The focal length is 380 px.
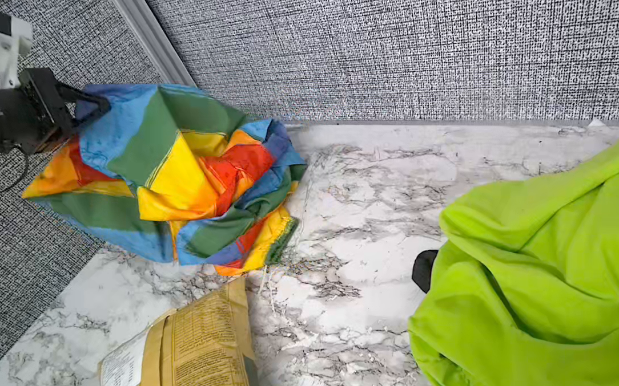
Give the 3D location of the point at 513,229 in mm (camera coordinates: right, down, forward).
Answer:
(185, 31, 328)

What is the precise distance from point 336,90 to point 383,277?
0.406 meters

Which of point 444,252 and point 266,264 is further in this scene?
point 266,264

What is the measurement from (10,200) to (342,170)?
57.4 centimetres

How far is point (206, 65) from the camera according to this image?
909mm

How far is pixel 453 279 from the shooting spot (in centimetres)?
33.3

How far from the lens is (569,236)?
0.278 meters

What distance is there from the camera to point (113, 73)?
33.39 inches

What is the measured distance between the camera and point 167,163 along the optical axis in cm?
51.5

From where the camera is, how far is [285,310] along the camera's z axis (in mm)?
489

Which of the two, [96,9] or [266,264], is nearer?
[266,264]

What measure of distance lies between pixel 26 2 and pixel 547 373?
89.9 cm

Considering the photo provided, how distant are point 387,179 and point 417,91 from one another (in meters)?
0.176

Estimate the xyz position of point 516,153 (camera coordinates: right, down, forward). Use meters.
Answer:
(0.291, -0.051, 0.516)

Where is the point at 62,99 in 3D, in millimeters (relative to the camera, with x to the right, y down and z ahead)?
(-299, -103, 521)

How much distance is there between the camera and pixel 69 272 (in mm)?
791

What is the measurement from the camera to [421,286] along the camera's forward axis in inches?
15.54

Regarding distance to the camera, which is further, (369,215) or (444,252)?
(369,215)

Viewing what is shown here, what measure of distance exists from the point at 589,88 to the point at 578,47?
0.191ft

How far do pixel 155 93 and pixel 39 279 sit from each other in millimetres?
474

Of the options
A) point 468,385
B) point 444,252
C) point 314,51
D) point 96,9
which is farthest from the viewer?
point 96,9

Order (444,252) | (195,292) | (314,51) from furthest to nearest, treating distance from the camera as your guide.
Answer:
(314,51), (195,292), (444,252)

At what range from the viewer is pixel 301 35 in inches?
28.64
